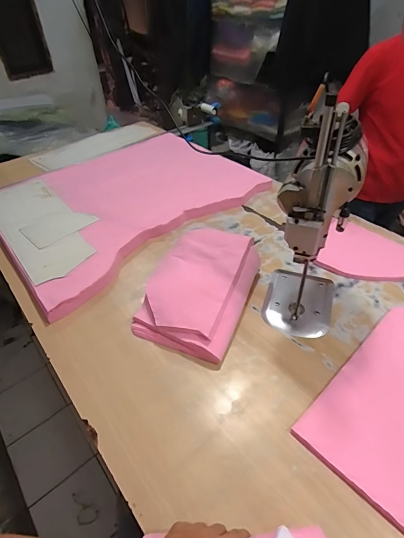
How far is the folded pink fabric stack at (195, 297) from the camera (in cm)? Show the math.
Opposite edges: (220, 230), (173, 350)
True size ≈ 38.2 cm
Apparent size = √((220 − 173)² + (350 − 230)²) = 129 px
Focal length ≈ 320 px
Depth = focal length × true size / apparent size = 320 × 38.2 / 129 = 94.8 cm
